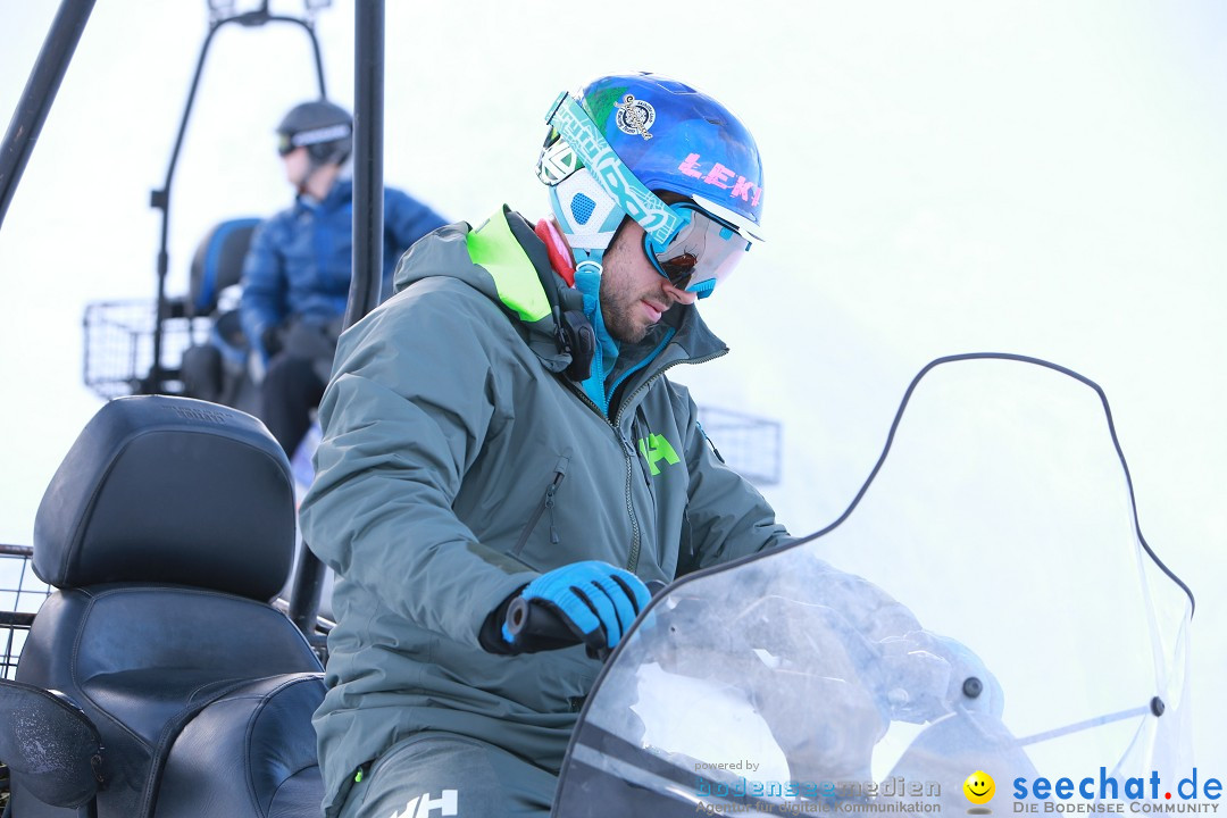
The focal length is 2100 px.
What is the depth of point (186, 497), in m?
2.91
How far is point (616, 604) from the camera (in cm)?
197.8
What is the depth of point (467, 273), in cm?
247.5
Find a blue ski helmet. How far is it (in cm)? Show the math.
Location: (648, 160)
Endpoints: (542, 153), (761, 170)
Apparent size = sqrt((761 - 542)^2 + (170 - 153)^2) = 220 px
Physical size ≈ 26.6 cm
Distance from the camera = focal length * physical size / apparent size = 2100 * 26.6 / 220 = 253.9 cm
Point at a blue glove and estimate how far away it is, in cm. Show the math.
Location: (589, 601)
Endpoints: (520, 595), (645, 604)
Apparent size = sqrt((645 - 520)^2 + (604 - 595)^2) = 125 px
Physical size ≈ 11.8 cm
Distance from the camera = focal length * physical size / apparent size = 2100 * 11.8 / 125 = 198.2 cm
